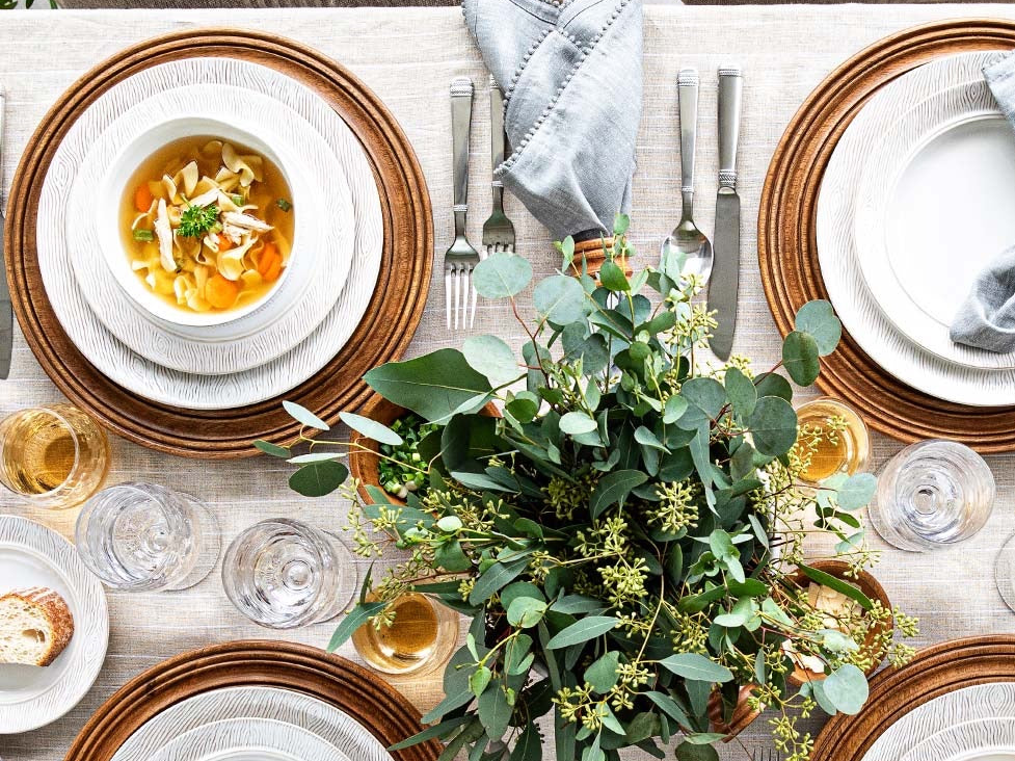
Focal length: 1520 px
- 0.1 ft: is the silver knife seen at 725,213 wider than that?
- no
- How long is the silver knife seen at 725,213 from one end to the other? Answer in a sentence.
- The physical length of the silver knife seen at 725,213 comes to roughly 0.8 ft.
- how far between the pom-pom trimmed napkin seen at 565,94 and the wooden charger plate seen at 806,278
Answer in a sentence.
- The segment joining the pom-pom trimmed napkin seen at 565,94 and the wooden charger plate seen at 806,278 has a length of 0.8 ft.
